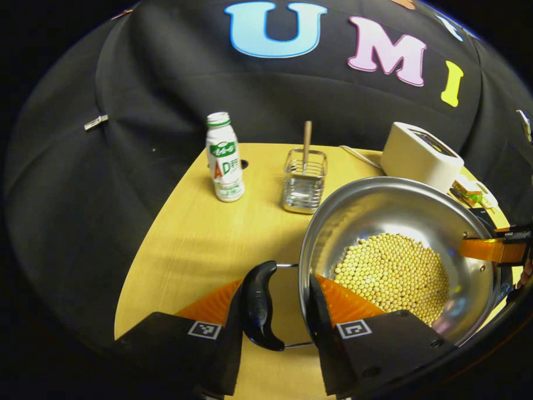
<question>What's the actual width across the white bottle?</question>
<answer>5.7cm.</answer>
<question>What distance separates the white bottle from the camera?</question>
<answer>30.7cm.</answer>
